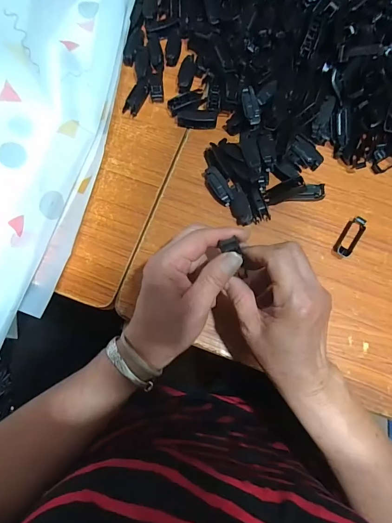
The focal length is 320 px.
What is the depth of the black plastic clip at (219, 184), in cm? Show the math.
Edges: (206, 169), (230, 203)
Physical span ≈ 5.0 cm
Span in pixels = √((230 - 206)² + (203 - 169)²) = 42 px
Depth = focal length · physical span / span in pixels = 320 · 5.0 / 42 = 38.1 cm
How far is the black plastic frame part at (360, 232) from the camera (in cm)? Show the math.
Edges: (361, 217), (338, 256)
Physical span ≈ 5.4 cm
Span in pixels = √((361 - 338)² + (256 - 217)²) = 45 px
Depth = focal length · physical span / span in pixels = 320 · 5.4 / 45 = 38.4 cm
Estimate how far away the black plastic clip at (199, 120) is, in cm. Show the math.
Edges: (176, 119), (217, 119)
Physical span ≈ 5.1 cm
Span in pixels = 217 - 176 = 41 px
Depth = focal length · physical span / span in pixels = 320 · 5.1 / 41 = 39.8 cm
